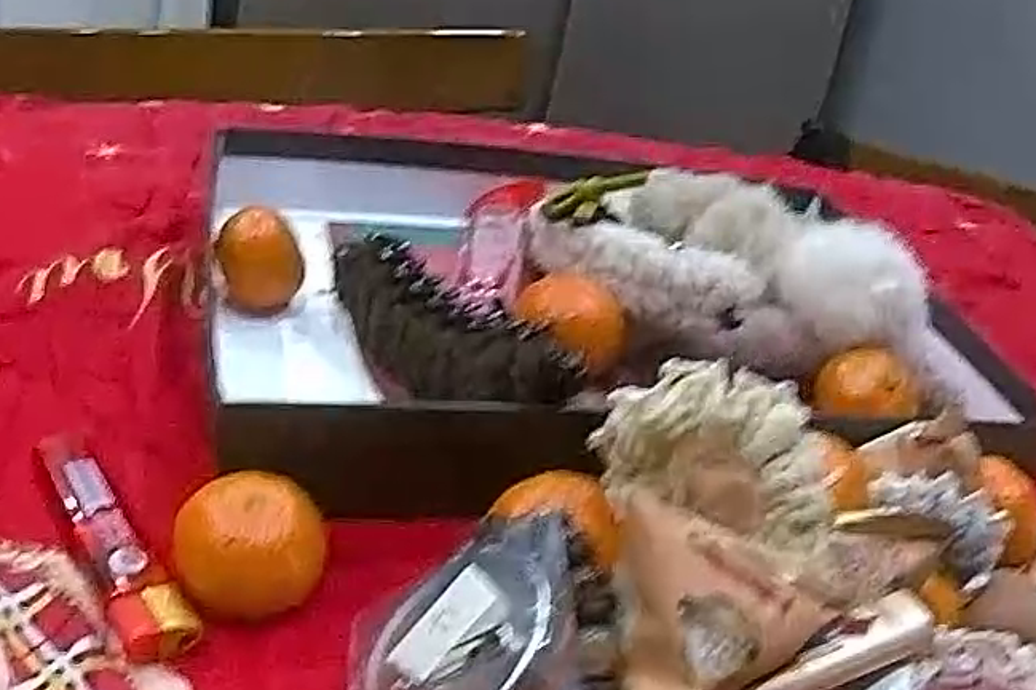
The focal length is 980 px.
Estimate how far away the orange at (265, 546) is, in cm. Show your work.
Real size: about 3.8 cm
Edges: (170, 546), (326, 546)
Apparent size = 326 - 170 = 156 px
Distance from the camera = focal length * real size / apparent size = 980 * 3.8 / 156 = 23.9 cm
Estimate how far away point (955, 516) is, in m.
0.249
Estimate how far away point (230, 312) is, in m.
0.350
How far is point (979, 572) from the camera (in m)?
0.257
